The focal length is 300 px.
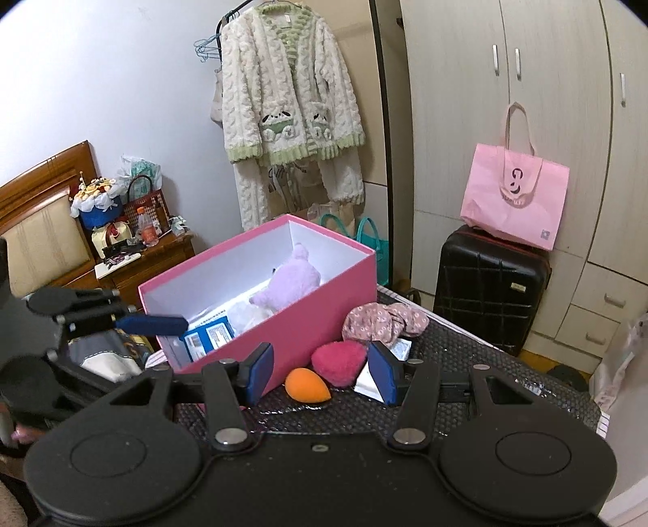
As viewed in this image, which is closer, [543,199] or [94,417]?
[94,417]

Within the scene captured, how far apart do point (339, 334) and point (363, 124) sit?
1.076m

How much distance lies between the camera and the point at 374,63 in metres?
0.954

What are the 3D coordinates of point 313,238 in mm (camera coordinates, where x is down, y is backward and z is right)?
(-70, -485, -9)

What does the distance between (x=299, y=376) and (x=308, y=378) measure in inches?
0.41

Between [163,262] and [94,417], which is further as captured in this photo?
[163,262]

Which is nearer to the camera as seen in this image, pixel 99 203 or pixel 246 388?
pixel 246 388

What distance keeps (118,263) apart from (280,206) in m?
0.894

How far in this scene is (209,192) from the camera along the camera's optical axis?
1.522m

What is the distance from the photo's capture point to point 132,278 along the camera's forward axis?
1.073 meters

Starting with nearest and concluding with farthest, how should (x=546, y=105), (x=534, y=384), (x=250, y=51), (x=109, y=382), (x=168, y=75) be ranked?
1. (x=109, y=382)
2. (x=534, y=384)
3. (x=546, y=105)
4. (x=250, y=51)
5. (x=168, y=75)

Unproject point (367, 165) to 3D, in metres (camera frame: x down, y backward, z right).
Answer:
(-0.522, -1.272, 0.219)

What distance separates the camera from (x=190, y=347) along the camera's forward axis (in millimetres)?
400

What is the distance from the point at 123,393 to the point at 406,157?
1.272m

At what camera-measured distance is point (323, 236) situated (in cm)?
46.1

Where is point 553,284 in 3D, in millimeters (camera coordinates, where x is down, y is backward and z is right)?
(11, -839, 836)

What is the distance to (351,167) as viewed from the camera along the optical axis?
1263 millimetres

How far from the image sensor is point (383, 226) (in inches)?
54.06

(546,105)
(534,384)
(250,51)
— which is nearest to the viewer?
(534,384)

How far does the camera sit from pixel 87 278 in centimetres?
104.7

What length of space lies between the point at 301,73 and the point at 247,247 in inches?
32.56

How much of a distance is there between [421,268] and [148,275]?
45.23 inches

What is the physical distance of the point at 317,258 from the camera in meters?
0.506
